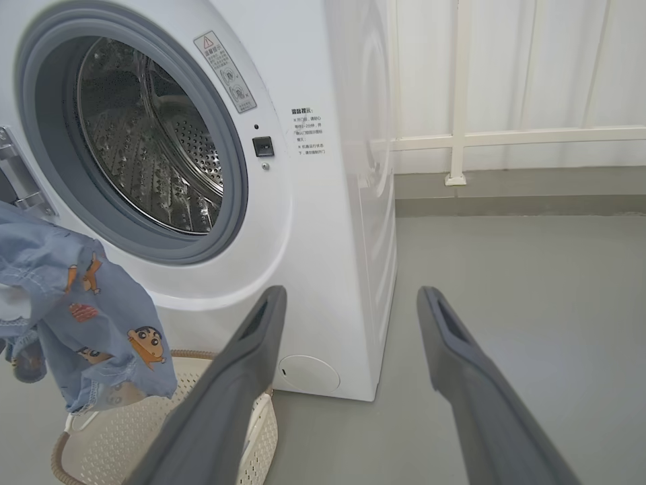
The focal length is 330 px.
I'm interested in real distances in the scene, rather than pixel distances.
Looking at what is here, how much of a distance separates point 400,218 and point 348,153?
851 millimetres

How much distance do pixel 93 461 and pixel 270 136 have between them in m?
0.528

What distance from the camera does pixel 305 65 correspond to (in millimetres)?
297

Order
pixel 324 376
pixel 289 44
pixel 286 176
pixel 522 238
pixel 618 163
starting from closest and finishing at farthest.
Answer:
pixel 289 44
pixel 286 176
pixel 324 376
pixel 522 238
pixel 618 163

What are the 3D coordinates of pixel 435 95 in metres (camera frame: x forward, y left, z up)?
(1.048, -0.359, 0.468)

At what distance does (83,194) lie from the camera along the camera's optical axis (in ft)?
1.645

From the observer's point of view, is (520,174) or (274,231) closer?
(274,231)

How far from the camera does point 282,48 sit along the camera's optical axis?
296mm

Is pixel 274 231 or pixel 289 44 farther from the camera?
pixel 274 231

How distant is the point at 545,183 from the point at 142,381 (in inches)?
48.78

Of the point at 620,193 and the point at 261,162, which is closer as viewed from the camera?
the point at 261,162

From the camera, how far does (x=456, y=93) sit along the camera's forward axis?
99.0 centimetres

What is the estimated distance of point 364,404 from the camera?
1.877 ft

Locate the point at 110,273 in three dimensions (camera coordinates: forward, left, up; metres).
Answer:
(0.288, 0.180, -0.026)

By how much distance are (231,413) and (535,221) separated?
3.817ft

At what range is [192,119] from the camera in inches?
27.88

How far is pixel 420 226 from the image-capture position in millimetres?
1087

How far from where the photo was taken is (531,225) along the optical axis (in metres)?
0.988

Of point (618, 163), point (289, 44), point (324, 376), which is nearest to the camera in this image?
point (289, 44)

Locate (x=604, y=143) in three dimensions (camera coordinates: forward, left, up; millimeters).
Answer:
(1067, -955, 336)

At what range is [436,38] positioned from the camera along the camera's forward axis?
96.7 cm

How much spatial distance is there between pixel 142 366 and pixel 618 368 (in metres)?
0.722

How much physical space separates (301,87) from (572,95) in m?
1.050
